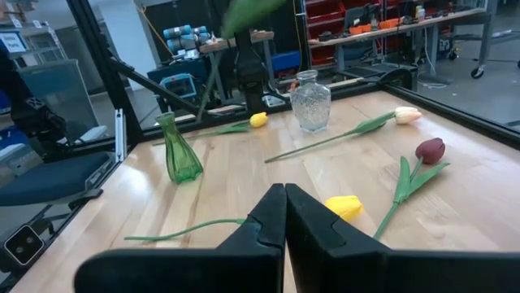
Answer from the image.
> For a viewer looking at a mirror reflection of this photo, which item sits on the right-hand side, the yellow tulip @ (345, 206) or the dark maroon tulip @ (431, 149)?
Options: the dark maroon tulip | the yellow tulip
the yellow tulip
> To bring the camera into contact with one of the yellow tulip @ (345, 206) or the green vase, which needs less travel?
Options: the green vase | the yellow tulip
the yellow tulip
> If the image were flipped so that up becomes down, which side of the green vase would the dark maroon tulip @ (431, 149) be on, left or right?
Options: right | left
right
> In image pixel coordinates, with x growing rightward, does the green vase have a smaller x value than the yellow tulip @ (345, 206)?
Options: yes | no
yes
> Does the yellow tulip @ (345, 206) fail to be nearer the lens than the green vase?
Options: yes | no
no
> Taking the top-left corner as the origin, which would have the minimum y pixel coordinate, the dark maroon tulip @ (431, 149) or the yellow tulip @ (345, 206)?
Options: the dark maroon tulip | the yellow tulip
the dark maroon tulip
